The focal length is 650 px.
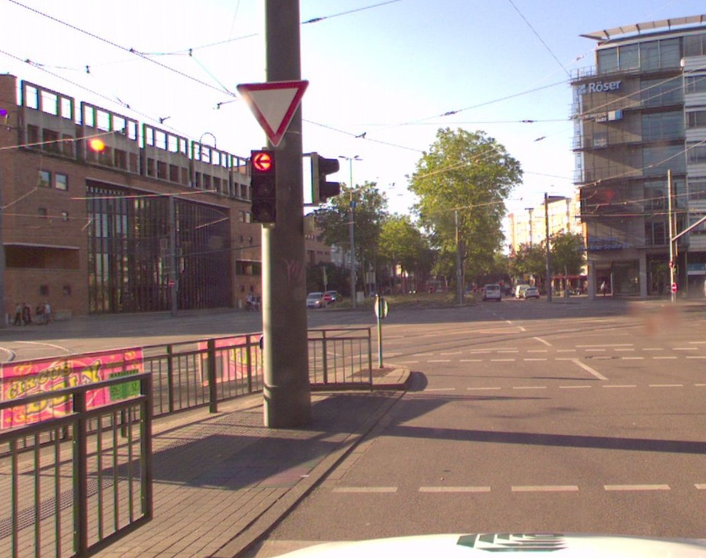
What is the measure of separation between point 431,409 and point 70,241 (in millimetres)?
63706

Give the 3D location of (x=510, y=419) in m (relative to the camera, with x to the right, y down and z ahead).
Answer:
(1.89, 1.65, 7.52)

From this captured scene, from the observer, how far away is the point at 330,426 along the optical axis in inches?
302

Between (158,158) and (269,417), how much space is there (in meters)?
74.5

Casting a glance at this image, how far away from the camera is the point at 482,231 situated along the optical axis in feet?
247

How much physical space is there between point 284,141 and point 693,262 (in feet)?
192

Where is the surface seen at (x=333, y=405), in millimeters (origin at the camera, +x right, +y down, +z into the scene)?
(-175, 1659, 8924)

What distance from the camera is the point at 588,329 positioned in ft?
72.0

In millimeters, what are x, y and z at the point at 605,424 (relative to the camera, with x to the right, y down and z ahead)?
(2805, 1605, 6829)

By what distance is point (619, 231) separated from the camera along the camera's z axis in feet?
194

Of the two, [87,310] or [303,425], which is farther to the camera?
[87,310]

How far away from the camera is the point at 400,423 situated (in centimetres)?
773

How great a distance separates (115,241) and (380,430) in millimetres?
66916

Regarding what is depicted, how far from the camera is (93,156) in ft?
229

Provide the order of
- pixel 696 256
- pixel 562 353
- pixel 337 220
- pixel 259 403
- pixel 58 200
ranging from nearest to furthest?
pixel 259 403
pixel 562 353
pixel 696 256
pixel 58 200
pixel 337 220

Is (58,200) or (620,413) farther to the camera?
(58,200)

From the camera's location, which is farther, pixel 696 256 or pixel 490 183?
pixel 490 183

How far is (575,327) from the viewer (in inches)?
910

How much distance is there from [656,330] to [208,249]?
218 ft

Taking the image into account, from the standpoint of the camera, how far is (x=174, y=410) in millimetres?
9967

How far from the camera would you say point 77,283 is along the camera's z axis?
220 ft

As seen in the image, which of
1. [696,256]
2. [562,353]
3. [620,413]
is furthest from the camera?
[696,256]

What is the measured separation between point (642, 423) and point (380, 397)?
392 centimetres
